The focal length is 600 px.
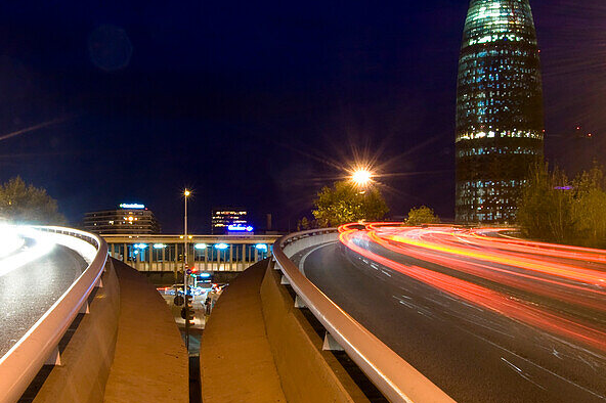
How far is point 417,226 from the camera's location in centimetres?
7581

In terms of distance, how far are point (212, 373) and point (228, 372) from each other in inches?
14.7

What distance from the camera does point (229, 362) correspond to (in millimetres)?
9447

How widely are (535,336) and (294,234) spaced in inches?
580

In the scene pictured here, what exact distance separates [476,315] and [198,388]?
19.0ft

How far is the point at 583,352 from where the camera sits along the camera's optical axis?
29.8 ft

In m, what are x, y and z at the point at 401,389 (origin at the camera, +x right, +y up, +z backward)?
(0.63, -1.23, -3.96)

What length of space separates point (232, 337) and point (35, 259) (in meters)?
15.0

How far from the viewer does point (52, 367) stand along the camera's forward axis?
5.65 meters

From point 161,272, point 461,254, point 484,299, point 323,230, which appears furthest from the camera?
point 161,272

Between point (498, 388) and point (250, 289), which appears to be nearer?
point (498, 388)

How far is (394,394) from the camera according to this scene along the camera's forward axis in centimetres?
405

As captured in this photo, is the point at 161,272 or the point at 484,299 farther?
the point at 161,272

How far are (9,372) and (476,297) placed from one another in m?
12.6

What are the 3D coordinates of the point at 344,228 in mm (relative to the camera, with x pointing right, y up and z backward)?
(3772, -2692, -57809)

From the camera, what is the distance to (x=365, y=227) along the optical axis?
6936 cm

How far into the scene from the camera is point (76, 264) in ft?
65.3

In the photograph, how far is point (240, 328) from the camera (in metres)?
11.1

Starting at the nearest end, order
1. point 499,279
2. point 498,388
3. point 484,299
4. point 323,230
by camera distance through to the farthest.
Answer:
point 498,388 < point 484,299 < point 499,279 < point 323,230

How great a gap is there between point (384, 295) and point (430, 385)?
1109 cm

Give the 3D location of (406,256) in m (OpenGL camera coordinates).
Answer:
(4.77, -2.63, -28.82)

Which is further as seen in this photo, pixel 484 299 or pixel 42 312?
pixel 484 299

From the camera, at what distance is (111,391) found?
707cm
